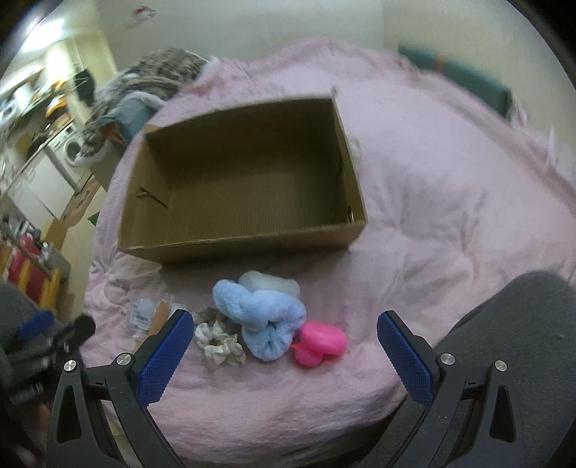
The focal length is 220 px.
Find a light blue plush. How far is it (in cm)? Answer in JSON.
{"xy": [270, 317], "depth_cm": 19.4}
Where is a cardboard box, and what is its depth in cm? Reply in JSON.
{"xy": [255, 179], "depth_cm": 32.6}
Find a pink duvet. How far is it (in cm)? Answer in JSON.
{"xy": [464, 207], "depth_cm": 27.4}
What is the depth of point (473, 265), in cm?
21.0
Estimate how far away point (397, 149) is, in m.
0.394
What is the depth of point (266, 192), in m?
0.319
